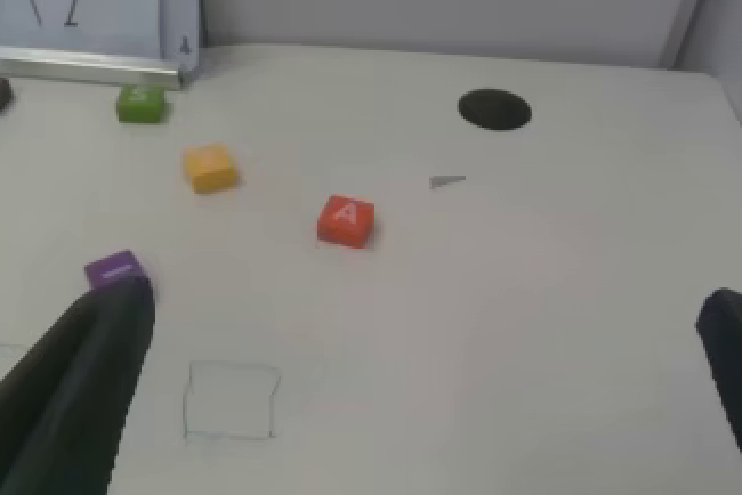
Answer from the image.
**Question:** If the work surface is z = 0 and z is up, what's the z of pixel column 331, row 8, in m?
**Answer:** Around 0.033 metres.

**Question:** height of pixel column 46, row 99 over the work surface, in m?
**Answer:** Around 0.000 metres.

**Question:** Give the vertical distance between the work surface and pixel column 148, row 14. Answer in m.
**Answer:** Around 0.050 metres.

